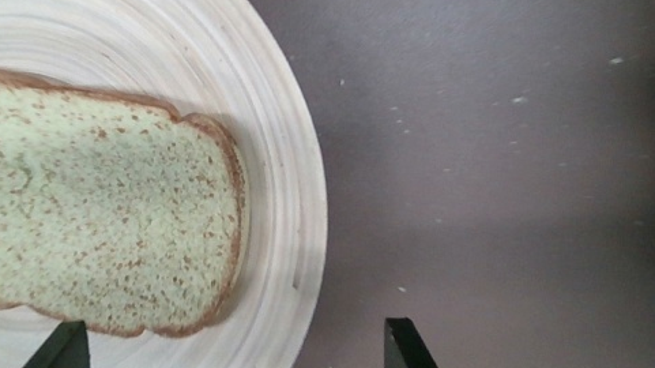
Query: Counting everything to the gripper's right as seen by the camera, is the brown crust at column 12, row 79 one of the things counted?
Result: no
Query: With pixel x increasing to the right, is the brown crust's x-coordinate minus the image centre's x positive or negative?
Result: negative
